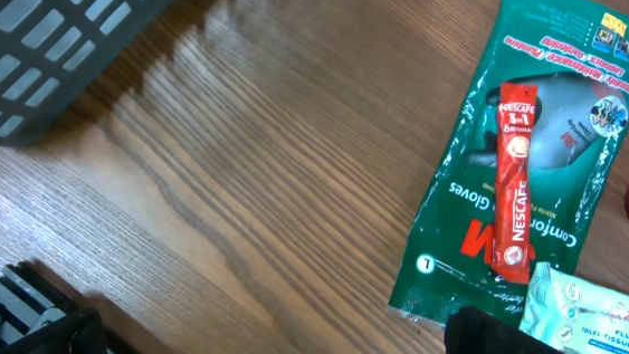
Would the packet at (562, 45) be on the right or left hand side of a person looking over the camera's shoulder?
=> right
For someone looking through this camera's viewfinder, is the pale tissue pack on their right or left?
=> right
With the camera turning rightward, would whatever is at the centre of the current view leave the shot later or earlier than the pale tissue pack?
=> earlier
